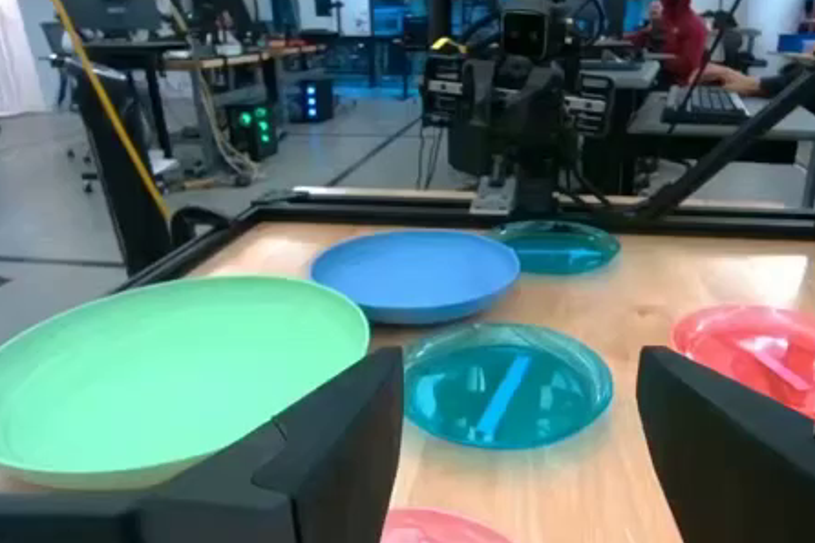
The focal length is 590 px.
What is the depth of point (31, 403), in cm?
38.1
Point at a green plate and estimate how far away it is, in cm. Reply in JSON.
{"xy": [147, 375], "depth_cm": 44.2}
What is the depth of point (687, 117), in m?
1.114
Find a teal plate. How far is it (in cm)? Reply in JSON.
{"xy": [508, 384], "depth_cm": 42.9}
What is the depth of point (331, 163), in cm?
476.2
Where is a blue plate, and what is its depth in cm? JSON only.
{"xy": [423, 278], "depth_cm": 59.6}
